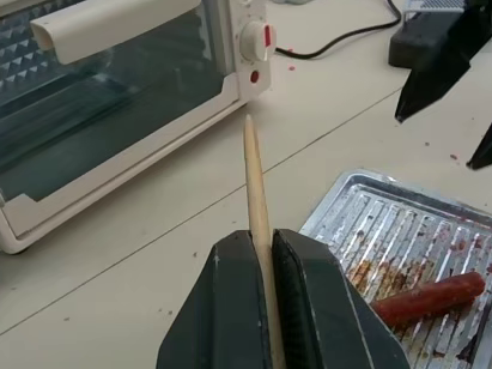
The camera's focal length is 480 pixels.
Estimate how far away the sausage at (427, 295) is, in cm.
27.2
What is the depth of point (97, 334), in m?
0.302
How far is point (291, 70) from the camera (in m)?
0.592
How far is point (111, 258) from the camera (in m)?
0.358
